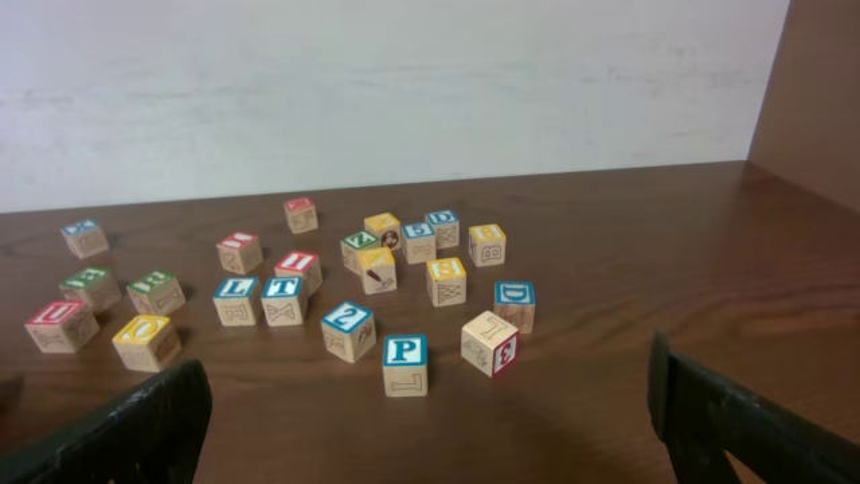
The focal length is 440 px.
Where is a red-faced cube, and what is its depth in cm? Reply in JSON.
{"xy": [61, 327], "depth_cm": 33.7}
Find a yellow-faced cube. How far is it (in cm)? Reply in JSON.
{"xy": [148, 344], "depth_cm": 31.3}
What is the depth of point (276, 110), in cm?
55.8
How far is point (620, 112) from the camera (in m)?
0.607
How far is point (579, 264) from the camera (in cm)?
43.6
